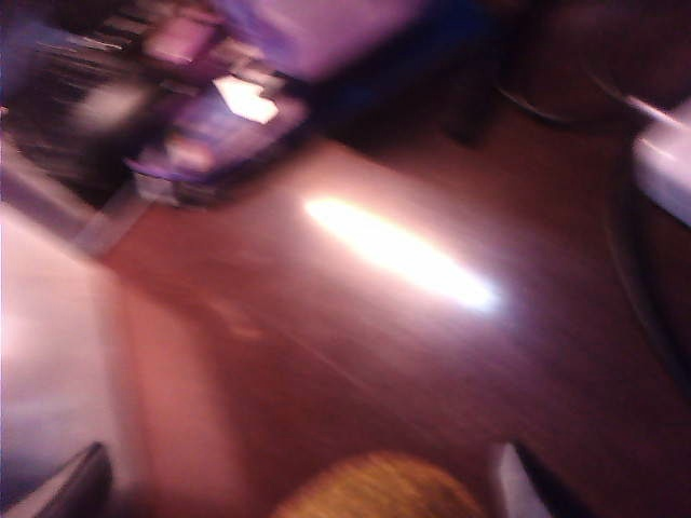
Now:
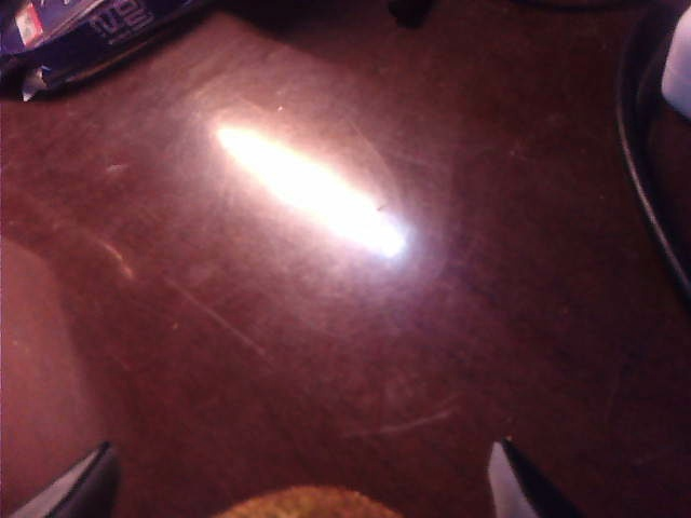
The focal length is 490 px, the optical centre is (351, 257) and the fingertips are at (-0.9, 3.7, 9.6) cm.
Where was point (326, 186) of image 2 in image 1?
[399, 263]
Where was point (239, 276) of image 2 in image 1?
[334, 328]
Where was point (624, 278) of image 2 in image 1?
[617, 328]
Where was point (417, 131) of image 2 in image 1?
[468, 223]
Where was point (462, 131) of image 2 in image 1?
[503, 223]
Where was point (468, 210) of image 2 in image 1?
[502, 279]
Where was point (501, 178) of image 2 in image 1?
[528, 256]
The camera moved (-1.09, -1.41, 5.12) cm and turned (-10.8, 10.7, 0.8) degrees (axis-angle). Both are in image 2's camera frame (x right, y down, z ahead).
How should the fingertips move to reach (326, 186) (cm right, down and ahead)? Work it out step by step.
Match in image 1: (399, 263)
Lens distortion: small
Corrected for the turn = (399, 263) rotated by (10.8, -10.7, -0.8) degrees = (306, 169)
Parallax in x = 306 - 326 = -20 px
Pixels from centre = 306 - 351 = -45 px
Depth = (focal length · move right - pixels from centre · move ahead) / parallax = (490 · (-1.09) - (-45) · 5.12) / (-20) = (-534.1 - (-230.4)) / (-20) = -303.7 / (-20) = 15.2 cm
Right of the camera = (x - centre x) · depth / focal length = (326 - 351) · 15.2 / 490 = -0.8 cm
Down from the camera = (y - centre y) · depth / focal length = (186 - 257) · 15.2 / 490 = -2.2 cm
Offset = (right, down, depth) - fingertips = (-0.8, -2.2, 15.2) - (-0.9, 3.7, 9.6) = (0.1, -5.9, 5.6) cm
Between the fingers? no
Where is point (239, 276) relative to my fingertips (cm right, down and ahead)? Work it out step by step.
Match in image 1: (334, 328)
Lens distortion: small
Corrected for the turn = (334, 328) rotated by (10.8, -10.7, -0.8) degrees = (241, 236)
Parallax in y = 236 - 276 = -40 px
Pixels from centre = 236 - 257 = -21 px
Depth = (focal length · move down - pixels from centre · move ahead) / parallax = (490 · (-1.41) - (-21) · 5.12) / (-40) = (-690.9 - (-107.52)) / (-40) = -583.38 / (-40) = 14.6 cm
Right of the camera = (x - centre x) · depth / focal length = (239 - 351) · 14.6 / 490 = -3.3 cm
Down from the camera = (y - centre y) · depth / focal length = (276 - 257) · 14.6 / 490 = 0.6 cm
Offset = (right, down, depth) - fingertips = (-3.3, 0.6, 14.6) - (-0.9, 3.7, 9.6) = (-2.4, -3.1, 5.0) cm
Between the fingers? no
